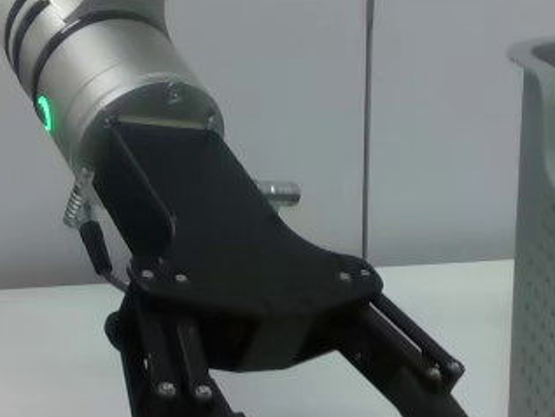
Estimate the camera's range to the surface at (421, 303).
approximately 66.1 cm
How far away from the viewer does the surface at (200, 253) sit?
approximately 33.9 cm
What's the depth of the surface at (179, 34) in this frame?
approximately 67.9 cm
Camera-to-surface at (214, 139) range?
approximately 39.4 cm
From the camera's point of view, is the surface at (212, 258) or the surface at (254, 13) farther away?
the surface at (254, 13)
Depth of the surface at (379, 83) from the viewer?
approximately 70.4 cm
